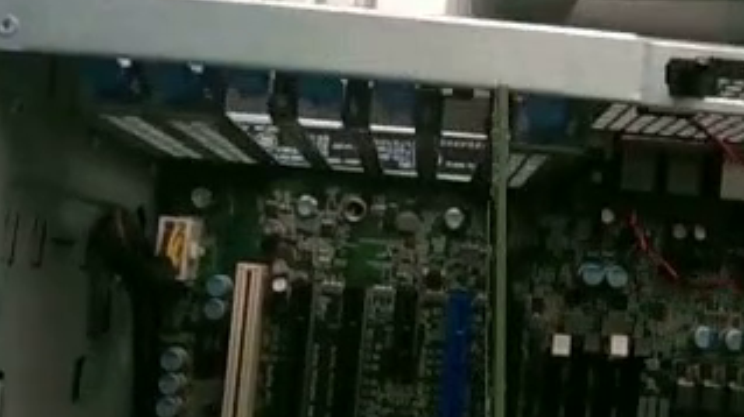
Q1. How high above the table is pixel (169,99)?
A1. 116 millimetres.

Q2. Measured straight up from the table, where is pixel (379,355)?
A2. 0 millimetres.

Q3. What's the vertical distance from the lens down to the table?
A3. 367 millimetres.

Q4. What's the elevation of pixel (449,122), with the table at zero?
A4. 114 millimetres.

